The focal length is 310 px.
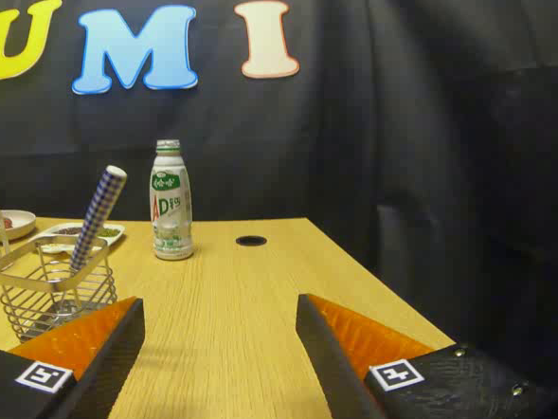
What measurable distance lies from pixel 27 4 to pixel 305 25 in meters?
0.951

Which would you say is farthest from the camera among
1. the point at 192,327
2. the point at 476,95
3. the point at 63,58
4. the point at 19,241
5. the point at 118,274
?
the point at 63,58

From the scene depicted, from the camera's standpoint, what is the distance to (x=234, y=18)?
0.759 metres

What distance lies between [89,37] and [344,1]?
84.3 centimetres

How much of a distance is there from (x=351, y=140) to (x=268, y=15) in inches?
20.25

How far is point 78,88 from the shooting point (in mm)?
659

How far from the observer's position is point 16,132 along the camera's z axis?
61.7 cm

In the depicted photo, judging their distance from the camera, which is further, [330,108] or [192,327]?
[330,108]

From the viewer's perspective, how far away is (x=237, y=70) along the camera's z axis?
2.585 ft

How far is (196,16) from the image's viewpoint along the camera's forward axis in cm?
72.6

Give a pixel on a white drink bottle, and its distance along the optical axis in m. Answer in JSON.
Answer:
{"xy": [171, 201], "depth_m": 0.425}

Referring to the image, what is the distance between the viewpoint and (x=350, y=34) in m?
0.835

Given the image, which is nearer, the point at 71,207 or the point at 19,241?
the point at 19,241

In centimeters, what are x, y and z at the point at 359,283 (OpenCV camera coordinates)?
(10.1, 10.5, 36.4)

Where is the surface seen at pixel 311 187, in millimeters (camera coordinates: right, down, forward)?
(93, -71, 882)

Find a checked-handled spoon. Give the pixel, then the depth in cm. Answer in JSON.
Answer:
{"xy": [97, 220], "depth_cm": 16.7}

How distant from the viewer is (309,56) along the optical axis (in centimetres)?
82.3

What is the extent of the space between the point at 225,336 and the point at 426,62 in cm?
83.5

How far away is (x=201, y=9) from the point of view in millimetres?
725
